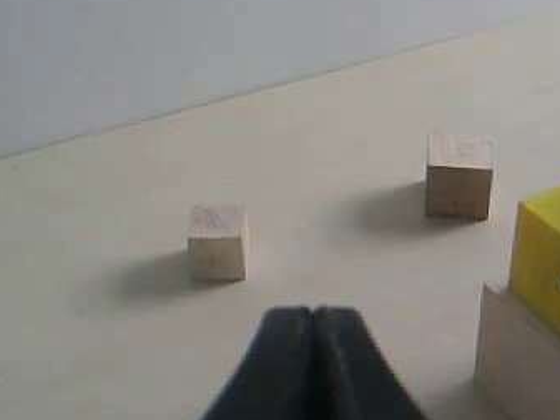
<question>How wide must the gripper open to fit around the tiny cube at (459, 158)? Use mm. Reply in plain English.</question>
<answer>Close to 50 millimetres.</answer>
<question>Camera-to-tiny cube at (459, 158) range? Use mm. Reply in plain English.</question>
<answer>It's 627 millimetres away.</answer>
